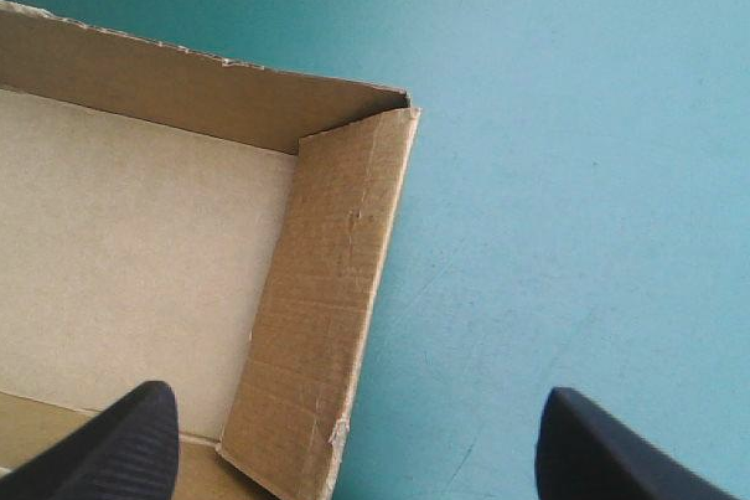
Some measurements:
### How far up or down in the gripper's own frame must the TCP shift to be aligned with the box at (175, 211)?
Down by 1.0 inches.

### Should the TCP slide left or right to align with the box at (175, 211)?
Left.

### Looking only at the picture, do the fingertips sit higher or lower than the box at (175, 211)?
Lower.

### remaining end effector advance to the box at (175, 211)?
Around 9.9 inches.

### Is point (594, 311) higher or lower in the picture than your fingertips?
Higher.

